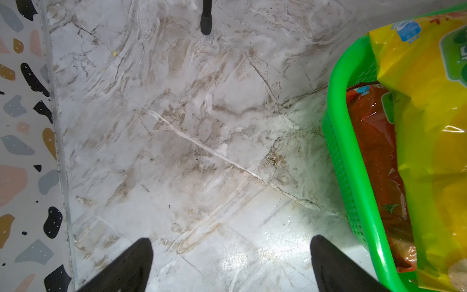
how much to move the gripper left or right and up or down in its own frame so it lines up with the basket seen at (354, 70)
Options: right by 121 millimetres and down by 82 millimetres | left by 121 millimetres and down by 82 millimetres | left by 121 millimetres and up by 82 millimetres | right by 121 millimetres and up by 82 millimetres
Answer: right by 121 millimetres and up by 82 millimetres
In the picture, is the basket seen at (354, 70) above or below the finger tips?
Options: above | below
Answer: above
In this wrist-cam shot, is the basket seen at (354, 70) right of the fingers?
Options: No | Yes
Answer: Yes
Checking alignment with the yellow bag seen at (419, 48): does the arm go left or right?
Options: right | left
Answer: right
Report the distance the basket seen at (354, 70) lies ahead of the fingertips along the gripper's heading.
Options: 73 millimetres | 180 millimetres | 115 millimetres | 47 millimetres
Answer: 115 millimetres
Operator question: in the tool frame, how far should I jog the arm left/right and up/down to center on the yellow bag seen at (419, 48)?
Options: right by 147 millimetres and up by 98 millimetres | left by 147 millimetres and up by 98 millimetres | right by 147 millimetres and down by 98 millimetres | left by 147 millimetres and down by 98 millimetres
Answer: right by 147 millimetres and up by 98 millimetres
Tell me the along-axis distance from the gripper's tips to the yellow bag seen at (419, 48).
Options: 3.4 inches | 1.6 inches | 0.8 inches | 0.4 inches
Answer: 3.4 inches
